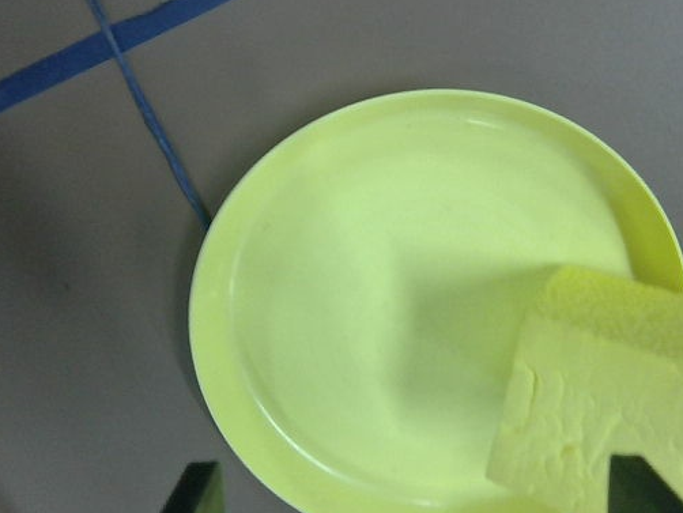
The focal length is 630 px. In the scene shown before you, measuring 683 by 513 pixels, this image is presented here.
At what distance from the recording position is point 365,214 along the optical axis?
0.788 feet

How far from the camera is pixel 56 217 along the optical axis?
0.845 ft

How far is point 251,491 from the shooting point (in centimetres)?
29.2

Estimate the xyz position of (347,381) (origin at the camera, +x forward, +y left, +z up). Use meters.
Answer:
(0.263, -0.003, -0.052)

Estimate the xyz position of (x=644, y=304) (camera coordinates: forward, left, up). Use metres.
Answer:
(0.211, -0.103, -0.016)

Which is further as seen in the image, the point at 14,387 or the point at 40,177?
the point at 14,387

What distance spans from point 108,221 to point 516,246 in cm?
16.2

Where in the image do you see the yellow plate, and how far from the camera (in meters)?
[377, 325], 0.255 meters

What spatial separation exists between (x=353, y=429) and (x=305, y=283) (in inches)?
2.71

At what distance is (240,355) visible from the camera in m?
0.26

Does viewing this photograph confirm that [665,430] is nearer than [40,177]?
Yes

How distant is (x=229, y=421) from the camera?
0.26 m

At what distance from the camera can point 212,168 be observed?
0.24 metres

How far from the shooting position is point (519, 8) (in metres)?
0.22

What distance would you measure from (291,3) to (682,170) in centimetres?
15.7

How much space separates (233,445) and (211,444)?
0.03 m

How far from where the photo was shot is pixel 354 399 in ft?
0.87

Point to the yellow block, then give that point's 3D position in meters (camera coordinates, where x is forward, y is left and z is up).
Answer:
[621, 412], at (0.194, -0.087, -0.049)

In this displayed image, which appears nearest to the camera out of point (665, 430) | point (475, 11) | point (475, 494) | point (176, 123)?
point (665, 430)
